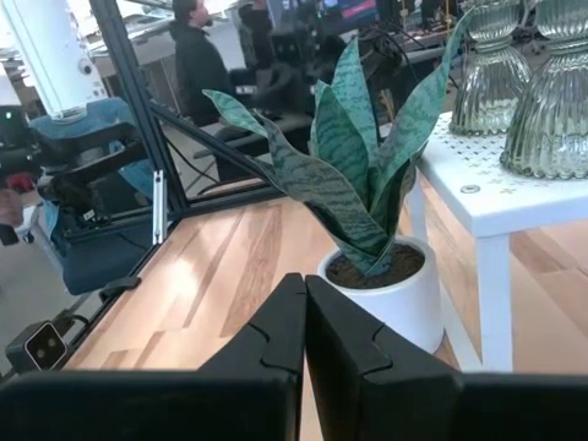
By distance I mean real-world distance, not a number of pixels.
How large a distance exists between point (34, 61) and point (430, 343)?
446.4 cm

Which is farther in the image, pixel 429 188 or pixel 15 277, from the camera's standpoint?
pixel 15 277

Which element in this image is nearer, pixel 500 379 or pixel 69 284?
pixel 500 379

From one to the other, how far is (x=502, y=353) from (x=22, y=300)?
125.06 inches

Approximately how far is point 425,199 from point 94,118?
164.3cm

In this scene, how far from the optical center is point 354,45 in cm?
31.1

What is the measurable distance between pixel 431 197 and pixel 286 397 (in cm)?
58.5

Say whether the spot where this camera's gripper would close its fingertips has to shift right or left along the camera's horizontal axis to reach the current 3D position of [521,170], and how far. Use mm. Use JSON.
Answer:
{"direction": "right", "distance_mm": 117}

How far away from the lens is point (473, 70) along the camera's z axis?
30.9 cm

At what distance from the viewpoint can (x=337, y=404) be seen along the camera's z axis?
0.071 metres

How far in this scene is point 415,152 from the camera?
263 millimetres

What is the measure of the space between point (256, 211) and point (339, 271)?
413 mm

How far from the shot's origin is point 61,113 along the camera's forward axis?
1704 mm

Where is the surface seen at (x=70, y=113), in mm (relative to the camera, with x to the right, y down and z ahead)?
(-1004, -482, 1713)

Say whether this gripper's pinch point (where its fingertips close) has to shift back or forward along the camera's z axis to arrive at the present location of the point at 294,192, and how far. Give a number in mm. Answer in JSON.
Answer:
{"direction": "forward", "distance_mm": 162}

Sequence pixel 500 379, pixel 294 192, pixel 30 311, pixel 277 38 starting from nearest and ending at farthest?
pixel 500 379 < pixel 294 192 < pixel 277 38 < pixel 30 311

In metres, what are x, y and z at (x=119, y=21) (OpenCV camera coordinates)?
(-0.303, -0.346, 0.668)

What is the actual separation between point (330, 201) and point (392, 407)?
225mm

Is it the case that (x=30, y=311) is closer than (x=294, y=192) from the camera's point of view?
No

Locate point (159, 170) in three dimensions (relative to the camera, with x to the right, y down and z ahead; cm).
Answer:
(-26.1, -9.6, 75.7)

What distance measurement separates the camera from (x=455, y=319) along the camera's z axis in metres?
0.353

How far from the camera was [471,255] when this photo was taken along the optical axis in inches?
17.17

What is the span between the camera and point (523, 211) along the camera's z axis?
0.629 feet

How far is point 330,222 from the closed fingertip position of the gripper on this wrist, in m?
0.186

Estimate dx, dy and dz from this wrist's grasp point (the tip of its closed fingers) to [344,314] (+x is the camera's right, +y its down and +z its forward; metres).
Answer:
(0.007, -0.001, -0.031)

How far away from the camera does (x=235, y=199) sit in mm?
786

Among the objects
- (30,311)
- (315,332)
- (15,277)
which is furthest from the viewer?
(15,277)
